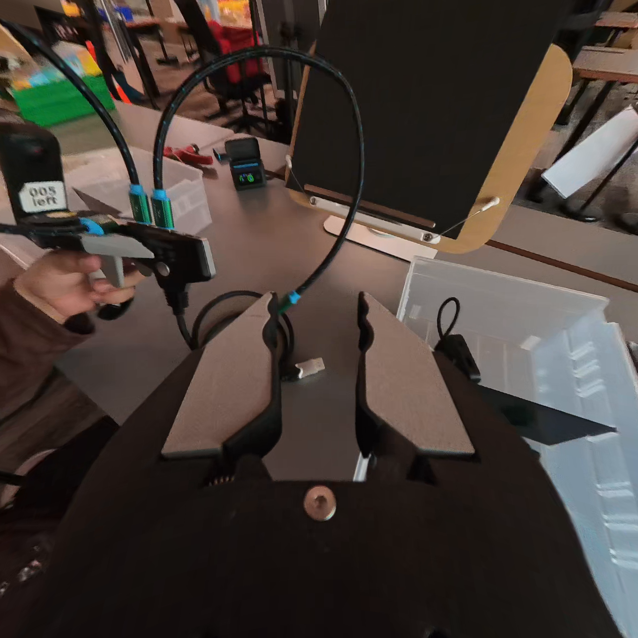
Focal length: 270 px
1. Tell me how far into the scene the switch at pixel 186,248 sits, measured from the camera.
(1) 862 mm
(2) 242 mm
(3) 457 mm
2
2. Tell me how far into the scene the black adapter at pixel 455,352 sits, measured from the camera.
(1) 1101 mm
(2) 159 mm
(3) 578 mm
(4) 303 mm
4
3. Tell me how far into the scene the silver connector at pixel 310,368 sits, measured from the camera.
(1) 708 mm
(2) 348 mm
2
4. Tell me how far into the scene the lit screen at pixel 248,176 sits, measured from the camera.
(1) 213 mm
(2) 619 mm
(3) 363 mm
2
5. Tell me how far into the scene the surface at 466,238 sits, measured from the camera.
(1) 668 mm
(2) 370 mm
2
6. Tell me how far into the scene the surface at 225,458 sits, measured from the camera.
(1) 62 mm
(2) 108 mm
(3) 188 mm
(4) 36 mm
1
